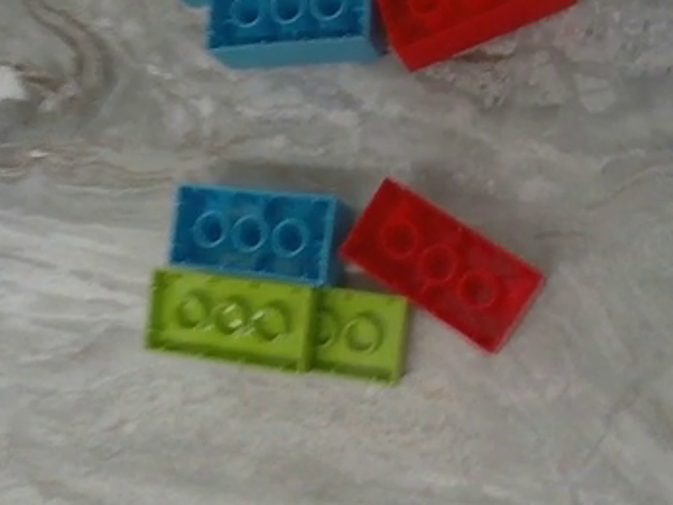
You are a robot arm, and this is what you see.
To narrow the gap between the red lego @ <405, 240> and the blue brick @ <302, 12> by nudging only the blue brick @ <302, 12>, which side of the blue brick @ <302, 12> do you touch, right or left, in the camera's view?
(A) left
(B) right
A
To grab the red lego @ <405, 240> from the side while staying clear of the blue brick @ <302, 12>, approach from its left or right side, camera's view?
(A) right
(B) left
A
